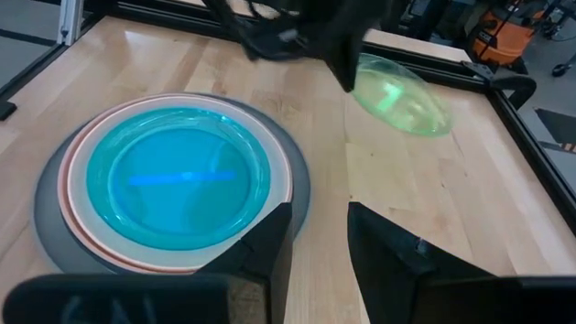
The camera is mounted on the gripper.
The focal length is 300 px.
Q: Quick one: the spot at 490,59 or the spot at 78,182, which is farther out from the camera?
A: spot at 490,59
Q: Quick one: the spot at 420,162 or the plate at 397,97, which is farther out from the camera?
A: plate at 397,97
Q: Quick one: the spot at 233,91 or the spot at 1,153, which is farther out from the camera?
A: spot at 233,91
Q: Quick one: the spot at 157,197 or the spot at 335,201, which is farther out from the camera?
A: spot at 335,201
Q: How far are the spot at 157,197 and the plate at 397,97 from each other? Use millimeters.
A: 419
Q: How much distance lies between the spot at 78,182 and the spot at 233,91, point to point? Use millimeters.
A: 254
Q: need distance the spot at 420,162 to the spot at 335,201
Use millimeters.
A: 156
Q: dist the spot at 490,59 to the spot at 1,153? Use millimeters.
A: 3280
